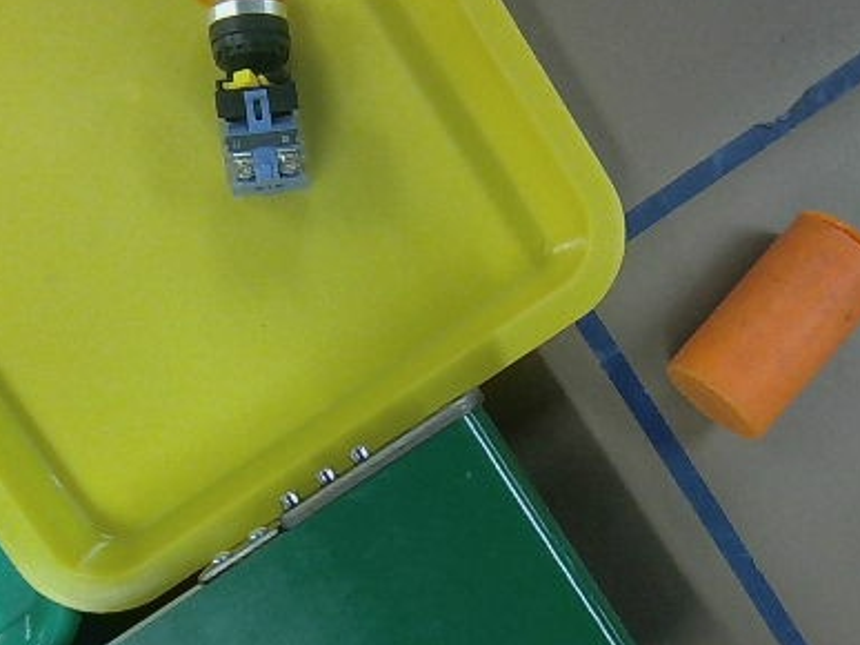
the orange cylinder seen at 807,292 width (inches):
2
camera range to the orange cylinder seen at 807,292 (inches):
15
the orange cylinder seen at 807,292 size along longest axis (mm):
87
